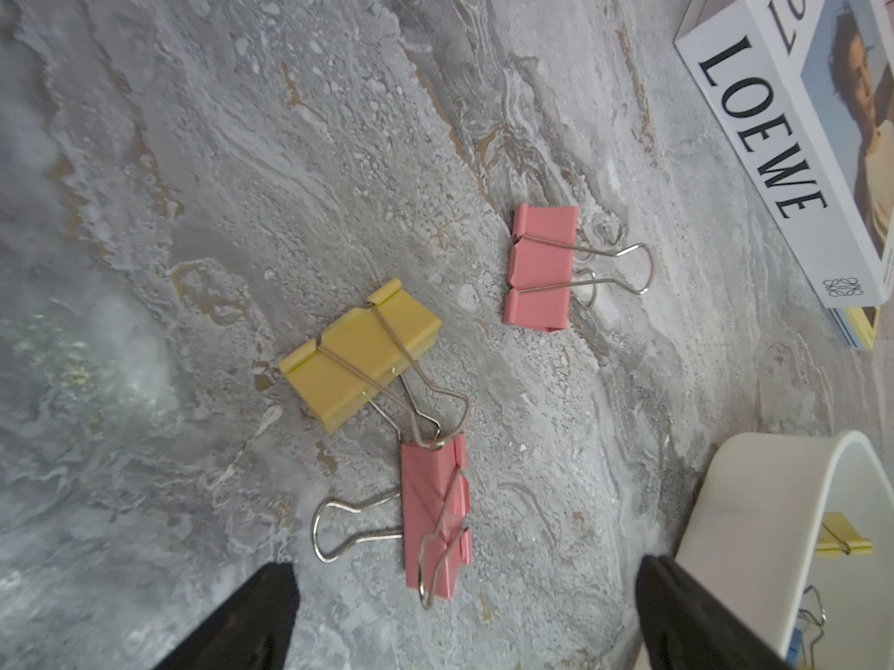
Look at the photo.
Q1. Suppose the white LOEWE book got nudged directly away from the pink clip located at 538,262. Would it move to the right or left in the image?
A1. right

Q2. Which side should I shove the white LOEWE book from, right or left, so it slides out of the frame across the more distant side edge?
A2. right

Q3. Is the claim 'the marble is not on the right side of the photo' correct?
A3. yes

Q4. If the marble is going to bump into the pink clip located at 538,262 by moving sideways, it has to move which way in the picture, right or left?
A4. right

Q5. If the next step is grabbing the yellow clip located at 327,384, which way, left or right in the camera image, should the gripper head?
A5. left

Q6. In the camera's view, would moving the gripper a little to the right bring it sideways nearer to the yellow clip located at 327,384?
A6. no

